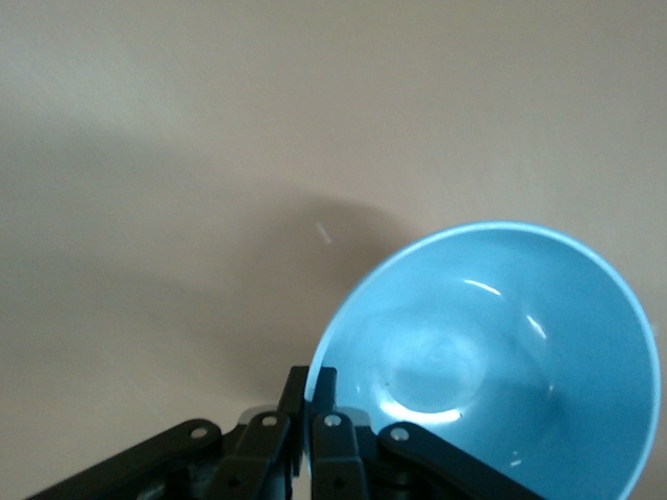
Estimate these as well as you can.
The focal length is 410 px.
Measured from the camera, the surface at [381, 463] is 4.3 in away.
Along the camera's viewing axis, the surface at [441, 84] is 9.1 in out.
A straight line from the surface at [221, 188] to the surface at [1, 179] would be 4.7 in long.
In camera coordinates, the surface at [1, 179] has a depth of 8.6 in.
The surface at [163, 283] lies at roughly 9.3 in from the camera.
